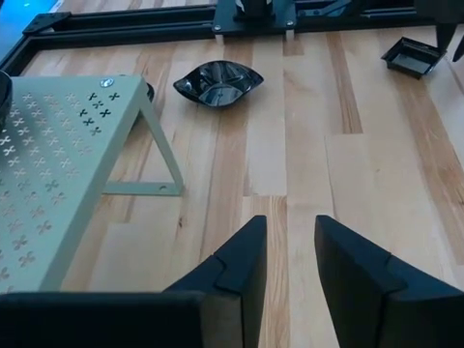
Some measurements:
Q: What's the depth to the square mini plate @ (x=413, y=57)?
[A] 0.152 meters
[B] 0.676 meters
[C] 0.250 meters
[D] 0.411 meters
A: D
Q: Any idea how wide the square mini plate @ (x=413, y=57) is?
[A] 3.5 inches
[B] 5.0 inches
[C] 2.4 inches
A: C
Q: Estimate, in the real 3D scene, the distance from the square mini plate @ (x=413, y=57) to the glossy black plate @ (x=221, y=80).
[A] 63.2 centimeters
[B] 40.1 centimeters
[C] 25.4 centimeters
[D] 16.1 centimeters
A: C
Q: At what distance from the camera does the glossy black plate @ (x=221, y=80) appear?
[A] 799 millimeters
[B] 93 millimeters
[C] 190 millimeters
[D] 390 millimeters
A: D
